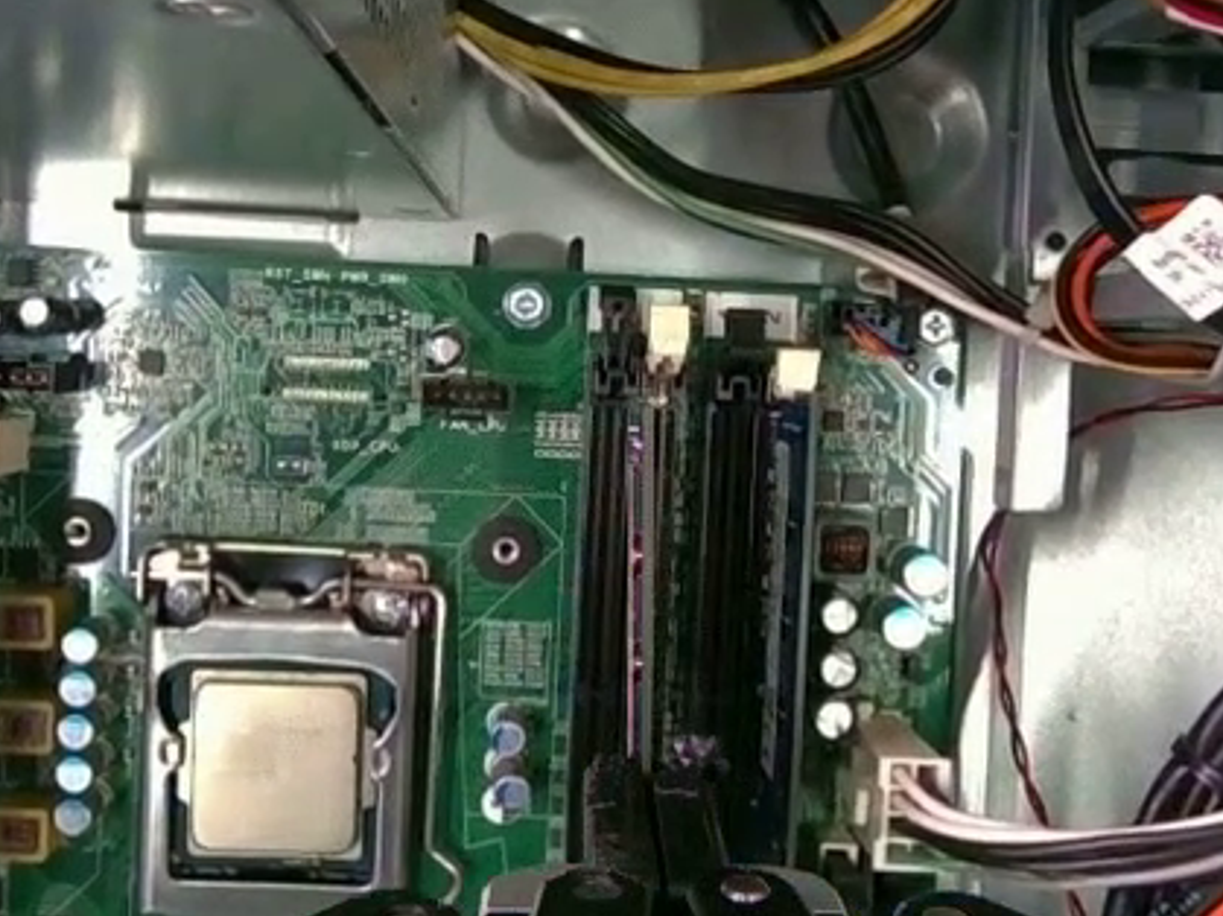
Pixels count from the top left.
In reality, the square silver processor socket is three centimetres wide.
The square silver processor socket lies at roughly twenty centimetres from the camera.
